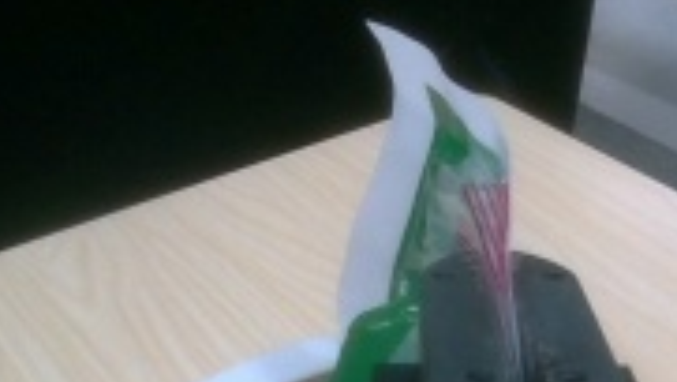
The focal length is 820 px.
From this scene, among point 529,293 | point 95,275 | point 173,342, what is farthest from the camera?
point 95,275

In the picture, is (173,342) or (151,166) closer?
(173,342)

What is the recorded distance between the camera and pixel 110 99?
0.979m

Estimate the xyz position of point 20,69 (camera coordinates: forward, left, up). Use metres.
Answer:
(0.905, 0.332, 0.126)

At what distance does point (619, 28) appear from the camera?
262.3 centimetres

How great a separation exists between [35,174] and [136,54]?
178 mm

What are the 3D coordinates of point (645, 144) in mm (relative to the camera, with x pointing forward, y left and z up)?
(1998, -772, 118)

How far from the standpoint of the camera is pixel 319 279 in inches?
18.63

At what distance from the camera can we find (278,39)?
1107 millimetres

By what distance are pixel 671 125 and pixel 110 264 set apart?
6.180 ft

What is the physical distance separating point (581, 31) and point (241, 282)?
116.0cm

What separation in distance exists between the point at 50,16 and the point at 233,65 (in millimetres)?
239

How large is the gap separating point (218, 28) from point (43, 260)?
23.37 inches

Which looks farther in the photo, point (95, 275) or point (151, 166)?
point (151, 166)

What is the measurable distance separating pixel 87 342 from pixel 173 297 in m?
0.052

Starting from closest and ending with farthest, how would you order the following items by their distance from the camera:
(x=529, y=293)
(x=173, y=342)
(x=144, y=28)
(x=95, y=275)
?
(x=529, y=293)
(x=173, y=342)
(x=95, y=275)
(x=144, y=28)

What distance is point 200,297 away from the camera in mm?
463

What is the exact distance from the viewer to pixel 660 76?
91.17 inches

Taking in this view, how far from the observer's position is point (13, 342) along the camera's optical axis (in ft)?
1.440

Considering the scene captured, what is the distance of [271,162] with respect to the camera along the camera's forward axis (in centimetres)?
58.9

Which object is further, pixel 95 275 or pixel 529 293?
pixel 95 275

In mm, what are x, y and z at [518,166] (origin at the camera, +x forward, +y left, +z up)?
(569, -128, 17)

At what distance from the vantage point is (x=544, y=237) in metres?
0.497
